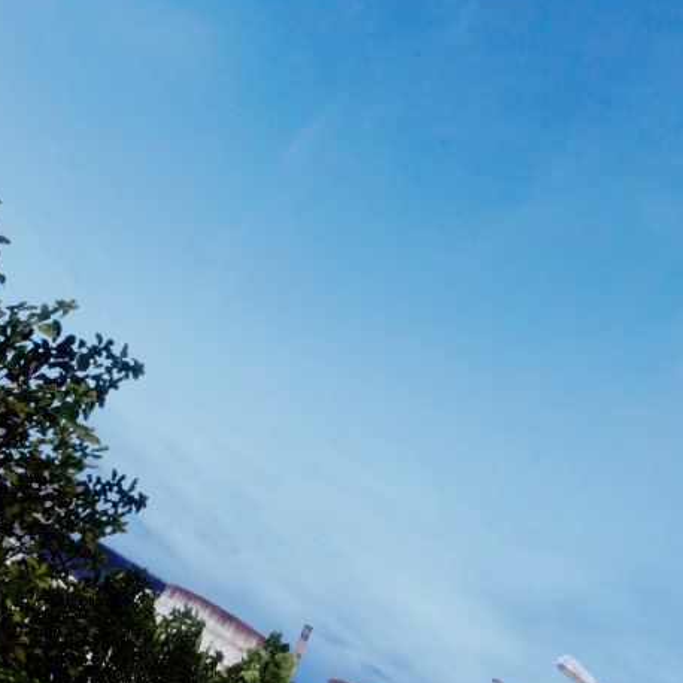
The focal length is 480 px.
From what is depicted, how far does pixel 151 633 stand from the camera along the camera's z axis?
540 centimetres

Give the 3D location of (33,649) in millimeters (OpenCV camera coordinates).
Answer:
(-2590, 2558, 4449)

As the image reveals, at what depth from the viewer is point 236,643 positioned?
2214 inches

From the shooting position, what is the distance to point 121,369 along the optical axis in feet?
22.4

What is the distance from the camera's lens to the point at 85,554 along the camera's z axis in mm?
6701

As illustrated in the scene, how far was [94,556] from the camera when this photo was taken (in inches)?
265

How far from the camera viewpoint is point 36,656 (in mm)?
4416

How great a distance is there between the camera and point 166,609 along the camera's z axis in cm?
5877

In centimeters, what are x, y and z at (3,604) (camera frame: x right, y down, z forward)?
(-231, 177, 359)

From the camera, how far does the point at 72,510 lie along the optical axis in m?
4.01

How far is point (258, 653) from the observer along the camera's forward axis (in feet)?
91.7
